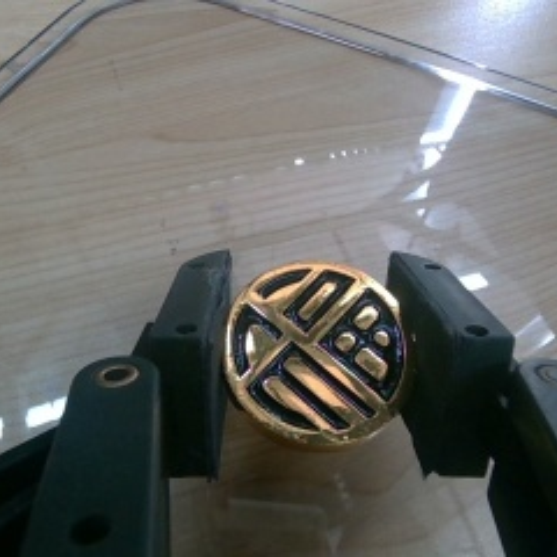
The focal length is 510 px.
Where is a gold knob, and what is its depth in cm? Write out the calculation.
Location: (319, 377)
Edge pixels: (317, 263), (317, 446)
Apparent size = 446 - 263 = 183 px
Physical size ≈ 3.1 cm
Distance from the camera = focal length · physical size / apparent size = 510 · 3.1 / 183 = 8.6 cm
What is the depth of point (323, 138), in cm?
15.2
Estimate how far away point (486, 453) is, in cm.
7.7
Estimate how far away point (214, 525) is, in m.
0.099
